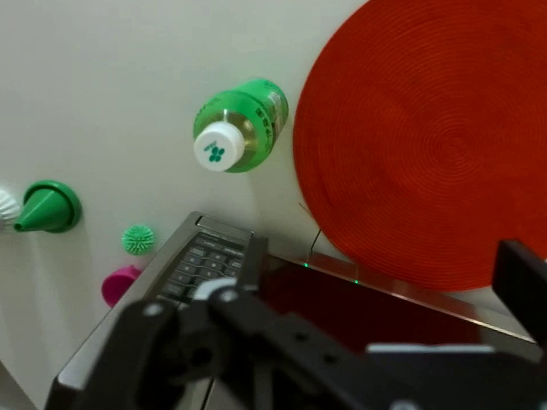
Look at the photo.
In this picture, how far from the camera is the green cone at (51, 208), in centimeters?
roughly 52.1 cm
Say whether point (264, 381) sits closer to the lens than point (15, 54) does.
yes
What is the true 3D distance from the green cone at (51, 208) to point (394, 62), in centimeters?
roughly 42.7 cm
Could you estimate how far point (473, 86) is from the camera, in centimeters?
roughly 44.4 cm
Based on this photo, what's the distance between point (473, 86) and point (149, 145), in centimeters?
roughly 37.0 cm
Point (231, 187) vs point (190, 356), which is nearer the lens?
point (190, 356)
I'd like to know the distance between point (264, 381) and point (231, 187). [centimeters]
roughly 42.6 cm
